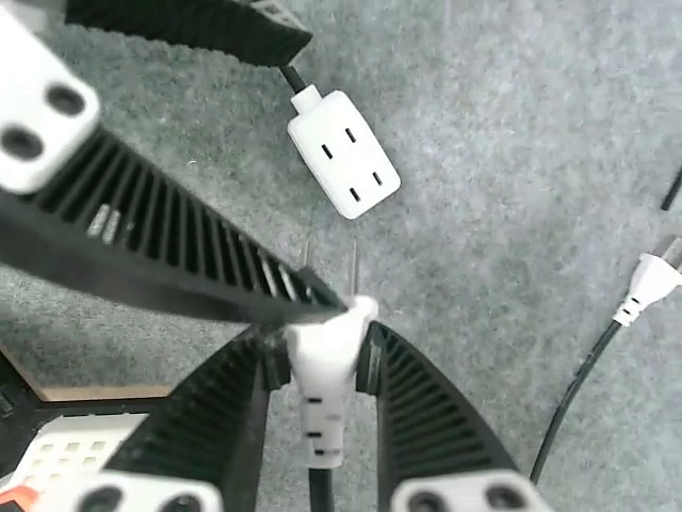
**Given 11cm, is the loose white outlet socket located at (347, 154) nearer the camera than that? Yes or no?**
no

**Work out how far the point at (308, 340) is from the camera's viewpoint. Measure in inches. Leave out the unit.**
5

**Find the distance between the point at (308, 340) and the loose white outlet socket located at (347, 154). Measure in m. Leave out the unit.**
0.12

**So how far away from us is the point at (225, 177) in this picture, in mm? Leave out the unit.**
227

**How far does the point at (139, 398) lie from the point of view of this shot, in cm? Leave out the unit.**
24

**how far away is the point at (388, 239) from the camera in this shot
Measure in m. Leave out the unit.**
0.24

